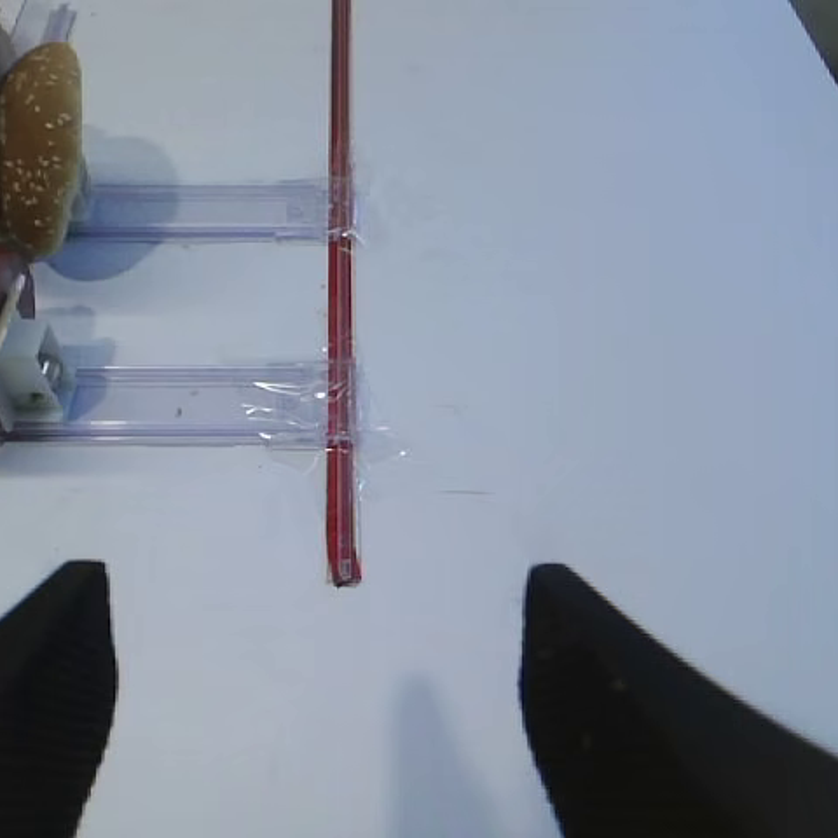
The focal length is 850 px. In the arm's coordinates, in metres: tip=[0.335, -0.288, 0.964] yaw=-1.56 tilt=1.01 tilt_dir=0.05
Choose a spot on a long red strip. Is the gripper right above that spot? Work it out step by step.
Long red strip: pixel (339, 341)
Spot straight below the gripper: (344, 833)
Offset right in the image ≈ 0.001 m
Offset up in the image ≈ 0.189 m
Image right, in the arm's axes = (cos(yaw), sin(yaw)) = (cos(-1.56), sin(-1.56)) = (0.011, -1.000)
Image up, in the arm's axes = (-sin(yaw), cos(yaw)) = (1.000, 0.011)
Move = offset right × image right + offset up × image up = 0.001 × (0.011, -1.000) + 0.189 × (1.000, 0.011) = (0.189, 0.001) m
New position = tip + move = (0.335, -0.288) + (0.189, 0.001) = (0.524, -0.287) m
Length of the move = √(0.189² + 0.001²) = 0.189 m
Lined up (within 0.02 m)? 0.189 ≥ 0.02, so no
